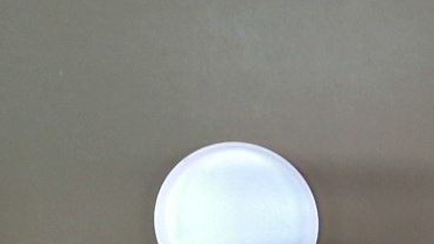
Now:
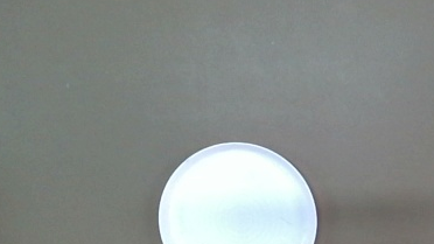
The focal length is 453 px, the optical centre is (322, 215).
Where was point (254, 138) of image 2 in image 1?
[256, 137]
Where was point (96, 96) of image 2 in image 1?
[91, 86]
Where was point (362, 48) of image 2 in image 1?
[374, 48]
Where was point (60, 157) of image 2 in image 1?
[52, 148]
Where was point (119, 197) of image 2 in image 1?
[114, 193]
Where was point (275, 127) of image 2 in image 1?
[279, 127]
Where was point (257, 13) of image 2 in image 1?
[264, 5]
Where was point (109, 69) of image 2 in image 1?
[105, 58]
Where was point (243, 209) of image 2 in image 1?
[242, 210]
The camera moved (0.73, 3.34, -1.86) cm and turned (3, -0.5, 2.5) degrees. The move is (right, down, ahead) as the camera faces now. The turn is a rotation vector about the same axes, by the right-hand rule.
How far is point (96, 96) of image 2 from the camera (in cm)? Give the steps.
In image 1: (91, 86)
Lens distortion: small
Without the rotation = (91, 86) rotated by (-3, 0.5, -2.5) degrees = (94, 122)
Disparity in y = 122 - 96 = 26 px
Pixels from centre = 122 - 215 = -93 px
Depth = (focal length · move down - pixels from centre · move ahead) / disparity = (453 · 3.34 - (-93) · (-1.86)) / 26 = (1513.02 - 172.98) / 26 = 1340.04 / 26 = 51.5 cm
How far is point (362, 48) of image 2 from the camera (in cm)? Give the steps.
In image 1: (374, 48)
Lens distortion: small
Without the rotation = (374, 48) rotated by (-3, 0.5, -2.5) degrees = (370, 72)
Disparity in y = 72 - 48 = 24 px
Pixels from centre = 72 - 215 = -143 px
Depth = (focal length · move down - pixels from centre · move ahead) / disparity = (453 · 3.34 - (-143) · (-1.86)) / 24 = (1513.02 - 265.98) / 24 = 1247.04 / 24 = 52.0 cm
